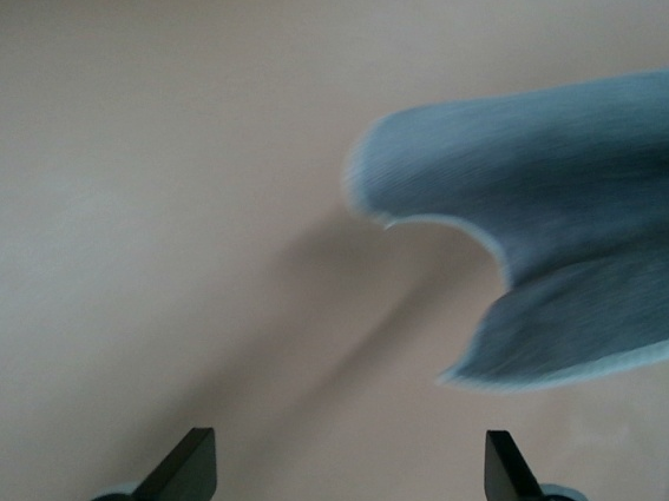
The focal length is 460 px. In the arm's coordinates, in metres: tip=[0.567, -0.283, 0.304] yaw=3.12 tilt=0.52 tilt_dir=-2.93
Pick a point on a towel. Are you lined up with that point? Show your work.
Towel: at (590, 263)
Spot straight below the gripper: (211, 342)
Gap right in the picture ~ 0.160 m
Gap up in the picture ~ 0.064 m
Picture right, in the arm's axes = (cos(yaw), sin(yaw)) = (cos(3.12), sin(3.12)) = (-1.000, 0.022)
Picture up, in the arm's axes = (-sin(yaw), cos(yaw)) = (-0.022, -1.000)
Move = gap right * picture right + gap up * picture up = 0.160 * (-1.000, 0.022) + 0.064 * (-0.022, -1.000) = (-0.161, -0.060) m
Goal = tip + move = (0.567, -0.283) + (-0.161, -0.060) = (0.406, -0.343) m
Length of the move = sqrt((-0.161)**2 + (-0.060)**2) = 0.172 m
Lined up (within 0.02 m)? 0.172 >= 0.02, so no
